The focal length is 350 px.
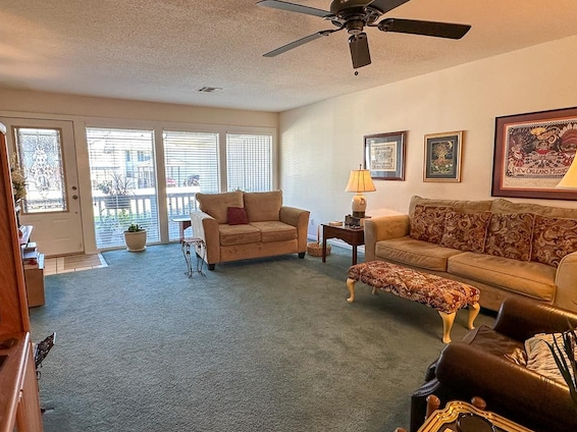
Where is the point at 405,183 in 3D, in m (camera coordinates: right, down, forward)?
(1.52, -0.42, 4.61)

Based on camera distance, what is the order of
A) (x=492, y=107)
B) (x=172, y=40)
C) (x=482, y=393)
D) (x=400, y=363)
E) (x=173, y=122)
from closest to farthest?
(x=482, y=393), (x=400, y=363), (x=172, y=40), (x=492, y=107), (x=173, y=122)

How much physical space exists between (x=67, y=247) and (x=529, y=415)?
5693mm

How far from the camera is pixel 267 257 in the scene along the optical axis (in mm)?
4894

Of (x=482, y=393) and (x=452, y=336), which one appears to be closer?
(x=482, y=393)

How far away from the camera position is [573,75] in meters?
3.11

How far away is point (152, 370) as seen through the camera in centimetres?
217

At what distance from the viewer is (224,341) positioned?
2.55m

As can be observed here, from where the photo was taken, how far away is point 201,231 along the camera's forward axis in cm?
437

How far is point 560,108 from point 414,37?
1.48 m

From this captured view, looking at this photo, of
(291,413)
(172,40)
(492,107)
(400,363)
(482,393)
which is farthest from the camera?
(492,107)

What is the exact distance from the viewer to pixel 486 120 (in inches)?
147

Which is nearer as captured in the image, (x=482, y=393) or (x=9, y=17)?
(x=482, y=393)

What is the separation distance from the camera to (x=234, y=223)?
4.78 m

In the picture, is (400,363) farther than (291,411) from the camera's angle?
Yes

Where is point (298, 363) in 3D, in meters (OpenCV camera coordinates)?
(0.06, 0.97, 2.28)

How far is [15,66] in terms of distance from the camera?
348 centimetres

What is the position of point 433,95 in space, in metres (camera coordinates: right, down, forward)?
(1.71, -1.43, 4.18)

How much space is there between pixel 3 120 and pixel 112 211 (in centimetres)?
183

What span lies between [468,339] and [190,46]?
3052 mm

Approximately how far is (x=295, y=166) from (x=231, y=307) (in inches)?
151

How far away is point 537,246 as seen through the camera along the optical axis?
119 inches

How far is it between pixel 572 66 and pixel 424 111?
143cm
